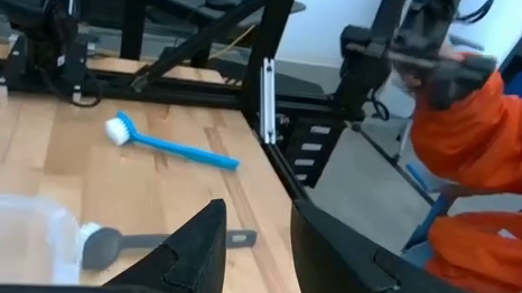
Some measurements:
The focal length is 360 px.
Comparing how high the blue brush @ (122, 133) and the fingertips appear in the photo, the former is higher.
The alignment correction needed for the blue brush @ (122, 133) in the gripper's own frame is 14.9 centimetres left and 9.8 centimetres down.
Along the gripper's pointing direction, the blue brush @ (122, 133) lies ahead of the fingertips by 41.0 centimetres.
